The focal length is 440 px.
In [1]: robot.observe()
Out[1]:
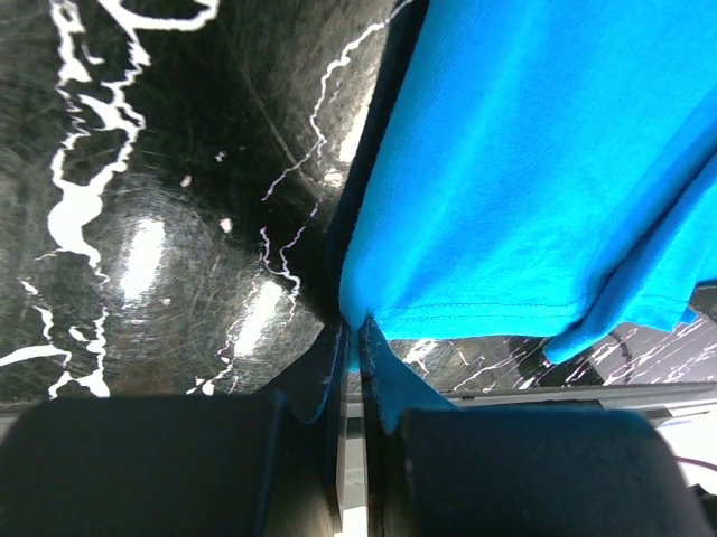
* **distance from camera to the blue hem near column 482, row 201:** 125 millimetres
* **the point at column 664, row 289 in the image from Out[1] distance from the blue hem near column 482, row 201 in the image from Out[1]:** 125 millimetres
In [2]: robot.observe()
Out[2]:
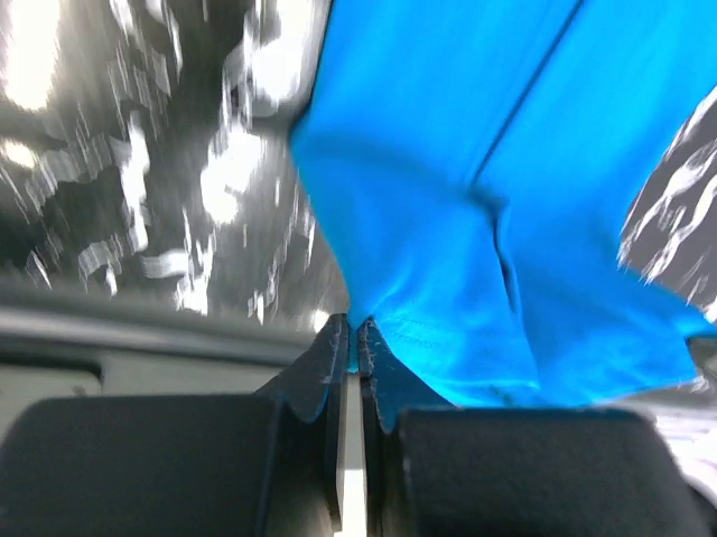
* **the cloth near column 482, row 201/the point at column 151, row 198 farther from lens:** The cloth near column 482, row 201
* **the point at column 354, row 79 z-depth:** 193 millimetres
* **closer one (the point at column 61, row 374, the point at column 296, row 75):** The point at column 296, row 75
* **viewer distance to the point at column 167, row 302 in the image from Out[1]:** 118 millimetres
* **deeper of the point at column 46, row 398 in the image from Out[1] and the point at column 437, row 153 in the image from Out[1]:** The point at column 46, row 398 in the image from Out[1]
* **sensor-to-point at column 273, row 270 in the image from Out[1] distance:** 123 millimetres
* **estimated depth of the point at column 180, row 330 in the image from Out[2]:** 253 millimetres
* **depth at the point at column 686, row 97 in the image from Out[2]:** 252 millimetres
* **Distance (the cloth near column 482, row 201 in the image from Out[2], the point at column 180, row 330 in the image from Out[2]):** 189 millimetres
